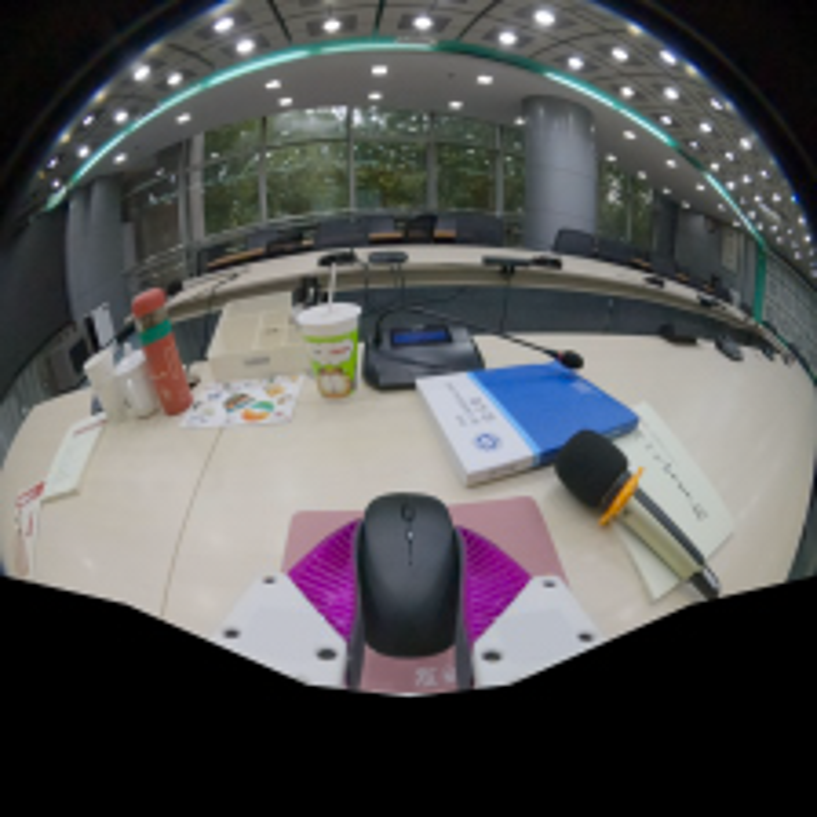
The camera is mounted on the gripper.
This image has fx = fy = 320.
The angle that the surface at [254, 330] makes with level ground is 33°.
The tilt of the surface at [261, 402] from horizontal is 1°.
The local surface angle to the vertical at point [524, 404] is 88°.
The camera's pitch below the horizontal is 35°.
